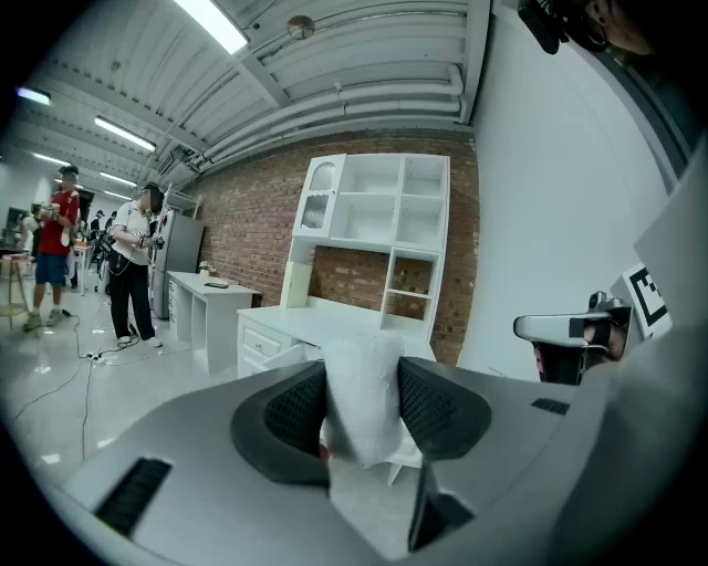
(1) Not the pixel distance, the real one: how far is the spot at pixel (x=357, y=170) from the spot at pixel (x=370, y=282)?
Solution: The Euclidean distance from the spot at pixel (x=357, y=170) to the spot at pixel (x=370, y=282) measures 0.88 meters.
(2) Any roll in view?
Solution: Yes.
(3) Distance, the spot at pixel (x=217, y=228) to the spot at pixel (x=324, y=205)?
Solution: The direct distance between the spot at pixel (x=217, y=228) and the spot at pixel (x=324, y=205) works out to 1.85 meters.
